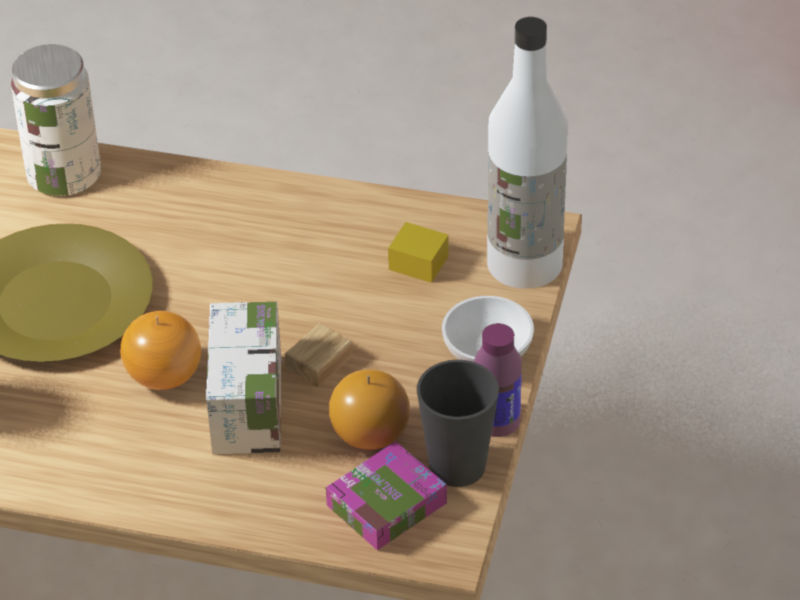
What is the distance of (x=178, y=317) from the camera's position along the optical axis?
2.30 m

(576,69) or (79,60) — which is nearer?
(79,60)

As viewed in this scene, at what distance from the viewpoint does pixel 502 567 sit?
2.95m

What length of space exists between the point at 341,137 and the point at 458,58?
25.1cm

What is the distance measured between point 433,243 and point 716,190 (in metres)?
1.10

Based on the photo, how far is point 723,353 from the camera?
126.21 inches

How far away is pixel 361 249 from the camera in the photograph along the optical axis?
245.9cm

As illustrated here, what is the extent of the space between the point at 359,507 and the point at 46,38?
1.72m

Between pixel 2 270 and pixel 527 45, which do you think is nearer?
pixel 527 45

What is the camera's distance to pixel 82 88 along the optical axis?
2.45m

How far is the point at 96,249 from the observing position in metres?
2.45

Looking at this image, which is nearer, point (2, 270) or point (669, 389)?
point (2, 270)

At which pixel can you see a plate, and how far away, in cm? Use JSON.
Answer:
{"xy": [68, 290], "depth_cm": 241.8}

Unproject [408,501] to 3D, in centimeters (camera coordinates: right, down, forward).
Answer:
(0.8, 18.2, 218.1)

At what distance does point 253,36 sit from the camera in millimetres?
3707

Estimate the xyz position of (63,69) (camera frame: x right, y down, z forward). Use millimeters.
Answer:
(-340, -233, 2440)

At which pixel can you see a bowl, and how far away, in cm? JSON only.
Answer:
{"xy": [477, 316], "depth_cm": 236.8}

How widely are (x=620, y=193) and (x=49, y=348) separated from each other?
128.3cm

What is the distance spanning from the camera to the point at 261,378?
7.306 feet
